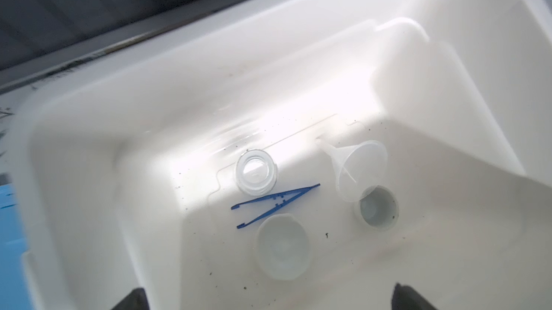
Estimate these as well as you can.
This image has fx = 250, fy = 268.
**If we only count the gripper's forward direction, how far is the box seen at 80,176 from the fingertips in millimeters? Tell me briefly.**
77 mm from the fingertips.

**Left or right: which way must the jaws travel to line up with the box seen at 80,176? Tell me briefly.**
I'm going with left.

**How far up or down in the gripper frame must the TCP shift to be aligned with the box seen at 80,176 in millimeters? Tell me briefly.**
Estimate: 7 mm up.

